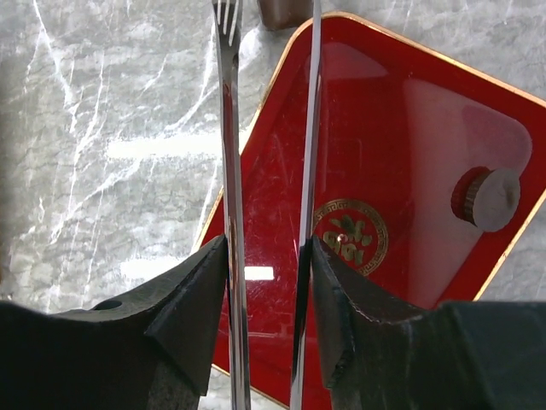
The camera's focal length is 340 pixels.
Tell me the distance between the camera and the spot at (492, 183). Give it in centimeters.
From where the picture was taken, the spot at (492, 183) is about 18.7 centimeters away.
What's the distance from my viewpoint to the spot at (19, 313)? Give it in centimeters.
Looking through the camera, the spot at (19, 313) is about 3.6 centimeters away.
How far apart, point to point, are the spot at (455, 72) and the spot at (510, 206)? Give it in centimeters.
distance from the spot at (455, 72) to the spot at (510, 206) is roughly 8.2 centimeters
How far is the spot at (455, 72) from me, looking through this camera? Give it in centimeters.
The spot at (455, 72) sits 18.6 centimeters from the camera.
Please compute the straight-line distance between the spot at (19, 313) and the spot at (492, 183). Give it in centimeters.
The distance separating the spot at (19, 313) and the spot at (492, 183) is roughly 21.3 centimeters.
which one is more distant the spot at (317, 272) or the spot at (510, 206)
Ranking the spot at (317, 272) and the spot at (510, 206) by depth, the farther comes out as the spot at (510, 206).
